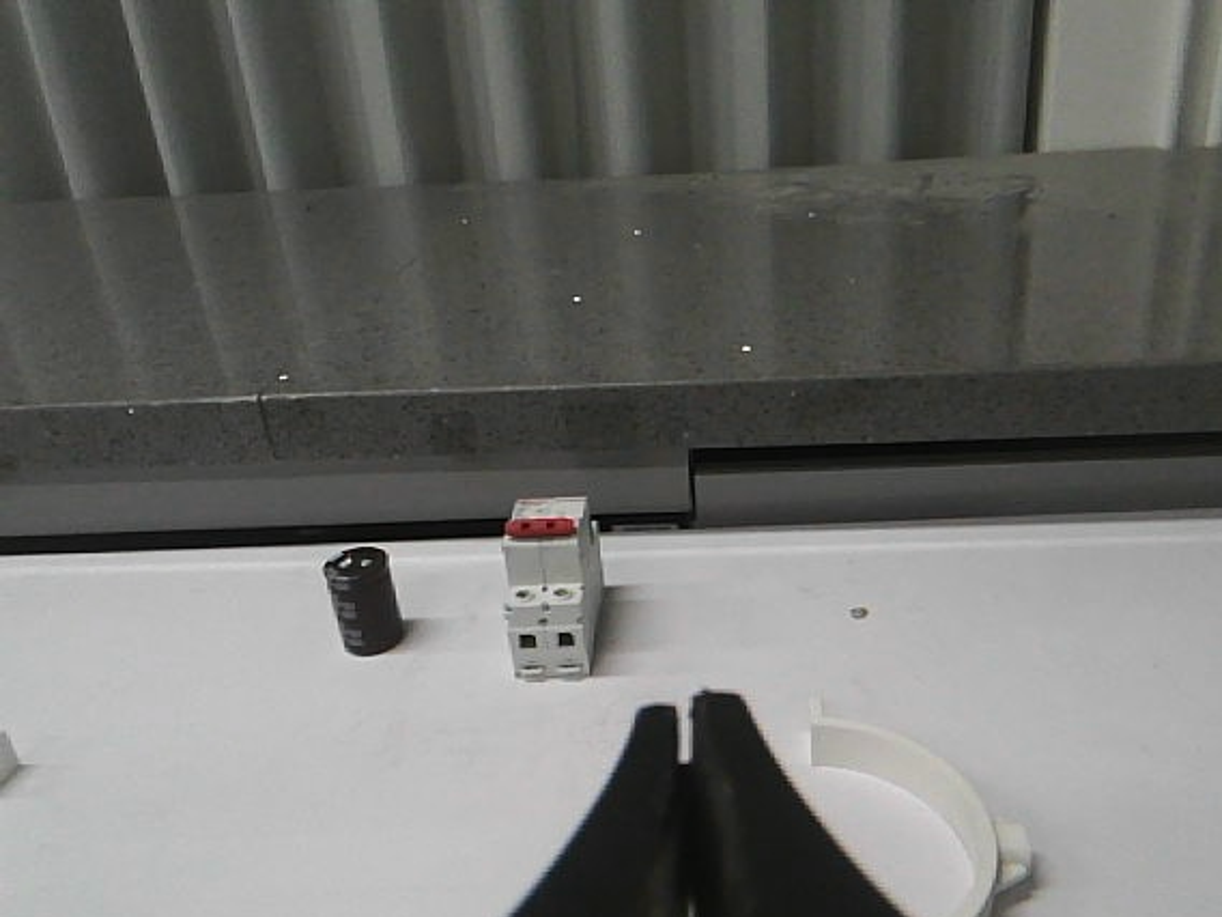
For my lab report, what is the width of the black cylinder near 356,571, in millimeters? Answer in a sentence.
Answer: A grasp on the black cylinder near 356,571 requires a jaw opening of about 29 millimeters.
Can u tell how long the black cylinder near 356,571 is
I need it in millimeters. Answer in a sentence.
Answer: Measured along its longest side, the black cylinder near 356,571 is about 53 millimeters.
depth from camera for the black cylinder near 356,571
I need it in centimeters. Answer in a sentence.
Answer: Along the camera's viewing axis, the black cylinder near 356,571 is 50.6 centimeters out.
